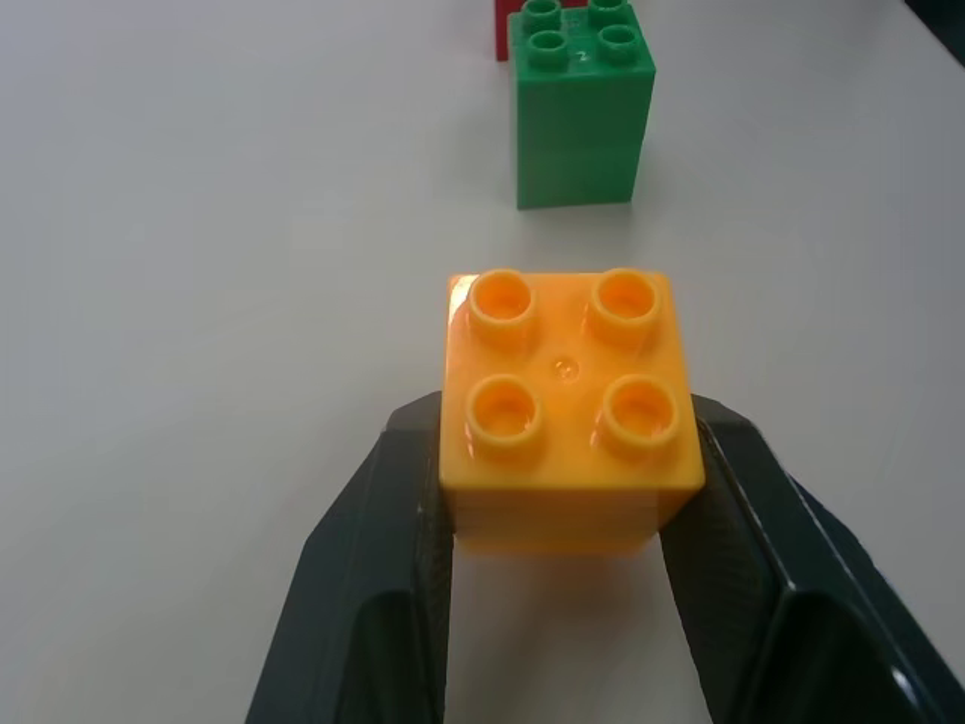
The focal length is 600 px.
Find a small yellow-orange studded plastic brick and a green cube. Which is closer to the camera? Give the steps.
Small yellow-orange studded plastic brick: at (570, 445), depth ≈ 7.2 cm
Green cube: at (584, 71), depth ≈ 12.6 cm
Compare the depths: 7.2 < 12.6
Closer: small yellow-orange studded plastic brick
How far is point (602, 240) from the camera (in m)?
0.142
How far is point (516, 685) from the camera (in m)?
0.085
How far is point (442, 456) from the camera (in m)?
0.073
